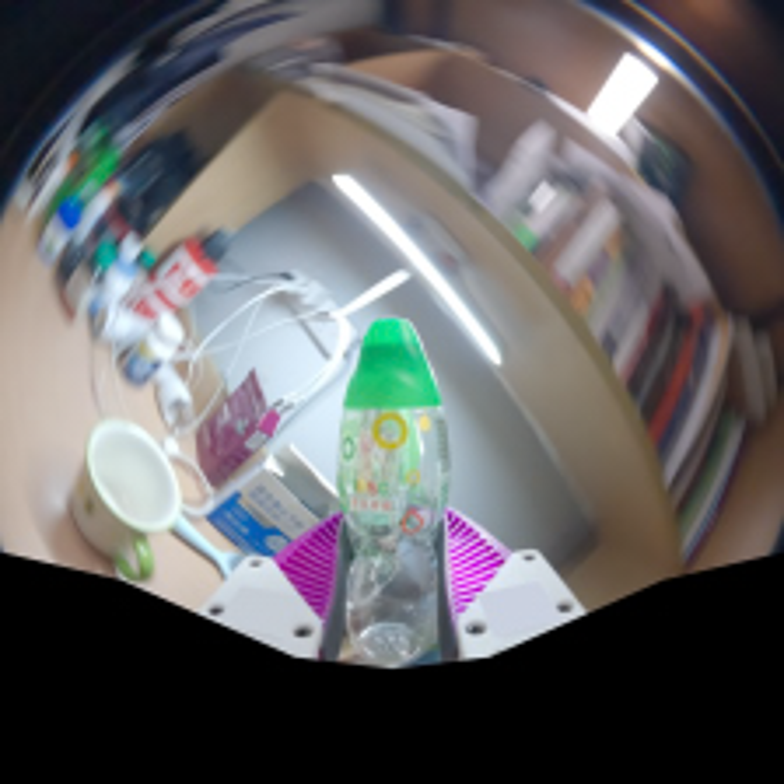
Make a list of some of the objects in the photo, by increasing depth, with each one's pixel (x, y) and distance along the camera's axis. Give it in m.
1. book: [600, 225], 0.262 m
2. book: [558, 239], 0.273 m
3. light blue handle: [225, 561], 0.278 m
4. book: [624, 323], 0.280 m
5. white bottle: [152, 351], 0.311 m
6. red and white container: [180, 278], 0.398 m

